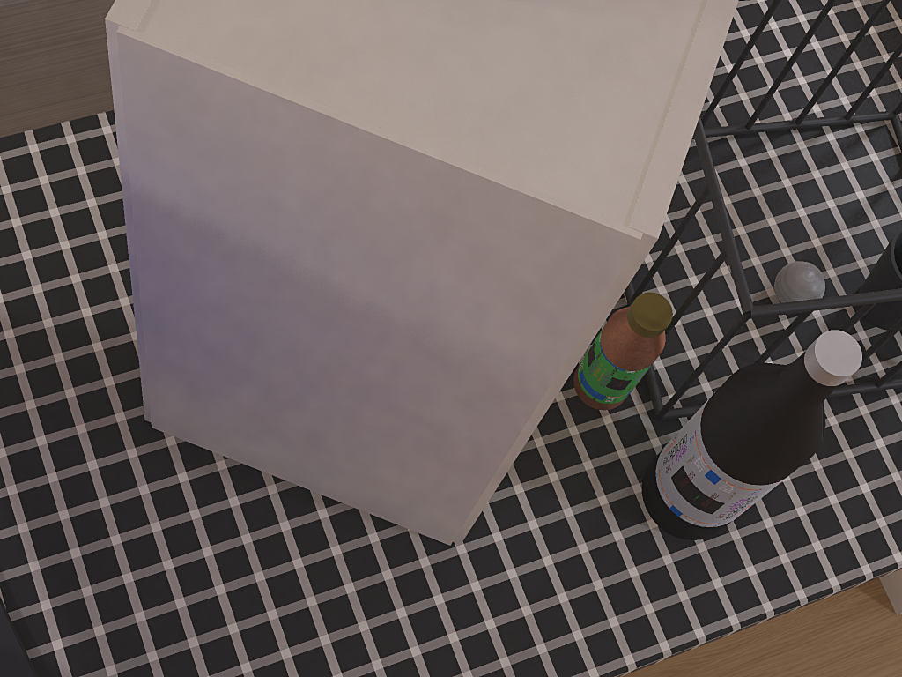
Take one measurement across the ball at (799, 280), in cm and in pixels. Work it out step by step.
Real size ≈ 3.9 cm
Edge pixels: (774, 284), (822, 278)
Apparent size = √((822 - 774)² + (284 - 278)²) = 48 px
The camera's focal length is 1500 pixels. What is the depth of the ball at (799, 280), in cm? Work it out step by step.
Depth = focal length · real size / apparent size = 1500 · 3.9 / 48 = 121.9 cm
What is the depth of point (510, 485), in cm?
115.6
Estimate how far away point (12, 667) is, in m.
1.039
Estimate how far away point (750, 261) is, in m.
1.264
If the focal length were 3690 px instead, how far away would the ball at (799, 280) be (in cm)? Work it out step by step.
Depth = focal length · real size / apparent size = 3690 · 3.9 / 48 = 299.8 cm
